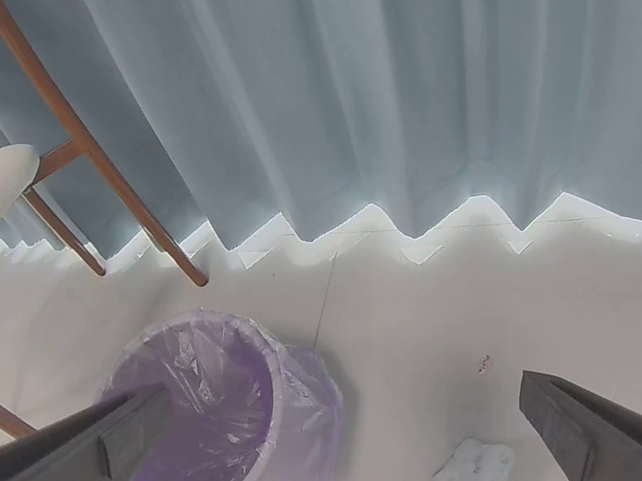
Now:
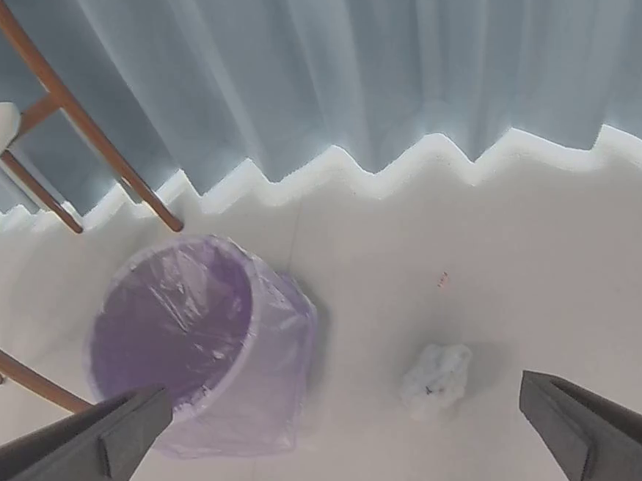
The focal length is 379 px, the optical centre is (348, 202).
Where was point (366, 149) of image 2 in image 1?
[405, 210]
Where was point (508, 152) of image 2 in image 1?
[559, 219]
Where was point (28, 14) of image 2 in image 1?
[55, 51]
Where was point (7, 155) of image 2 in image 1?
[30, 192]
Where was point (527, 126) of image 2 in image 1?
[581, 191]
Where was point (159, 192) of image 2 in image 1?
[184, 244]
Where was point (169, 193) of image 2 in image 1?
[193, 246]
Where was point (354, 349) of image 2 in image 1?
[383, 436]
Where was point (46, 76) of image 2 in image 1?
[68, 120]
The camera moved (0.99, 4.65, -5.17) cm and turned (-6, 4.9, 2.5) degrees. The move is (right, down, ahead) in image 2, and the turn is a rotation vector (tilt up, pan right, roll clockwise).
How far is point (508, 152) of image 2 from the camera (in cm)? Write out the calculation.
Match in image 1: (559, 219)
Lens distortion: too large to triangulate
Depth by eye ≈ 76.2 cm
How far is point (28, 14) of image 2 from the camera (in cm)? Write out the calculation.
Match in image 1: (55, 51)
Lens distortion: too large to triangulate
Depth by eye ≈ 50.5 cm
